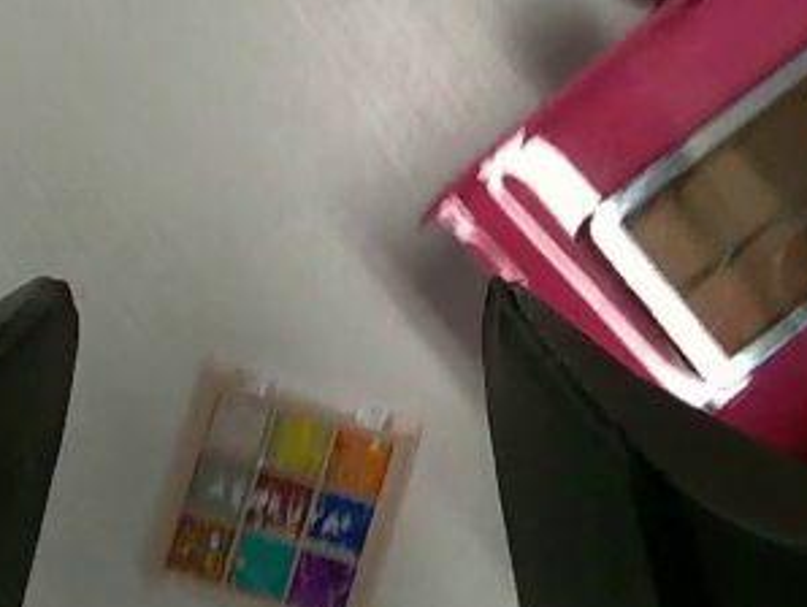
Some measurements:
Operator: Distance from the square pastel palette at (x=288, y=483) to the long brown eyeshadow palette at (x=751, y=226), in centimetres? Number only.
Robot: 15.7
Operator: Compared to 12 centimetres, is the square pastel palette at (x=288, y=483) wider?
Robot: no
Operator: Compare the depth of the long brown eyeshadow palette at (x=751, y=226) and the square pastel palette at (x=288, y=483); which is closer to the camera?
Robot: long brown eyeshadow palette
